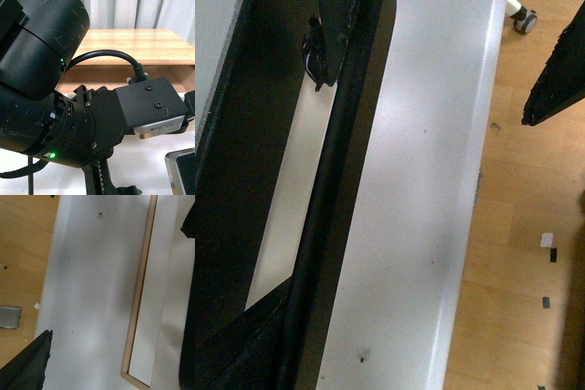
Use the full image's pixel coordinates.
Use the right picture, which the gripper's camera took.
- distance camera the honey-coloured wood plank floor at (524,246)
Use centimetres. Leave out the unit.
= 90.2
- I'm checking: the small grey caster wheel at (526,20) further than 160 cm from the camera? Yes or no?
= No.
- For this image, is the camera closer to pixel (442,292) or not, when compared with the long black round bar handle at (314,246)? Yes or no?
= No.
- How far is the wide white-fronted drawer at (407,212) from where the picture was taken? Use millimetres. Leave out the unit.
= 247
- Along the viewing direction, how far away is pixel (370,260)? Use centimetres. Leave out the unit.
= 24.8
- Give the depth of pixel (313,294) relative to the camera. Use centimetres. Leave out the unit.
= 7.9
